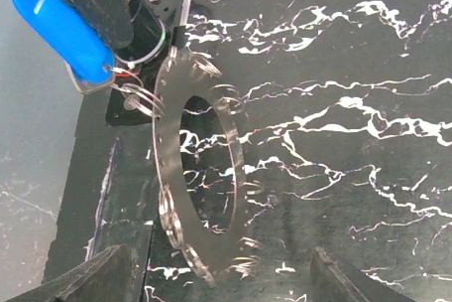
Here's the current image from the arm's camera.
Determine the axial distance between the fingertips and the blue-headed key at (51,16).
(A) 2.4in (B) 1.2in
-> A
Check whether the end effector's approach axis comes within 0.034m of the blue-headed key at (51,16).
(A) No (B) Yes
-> A
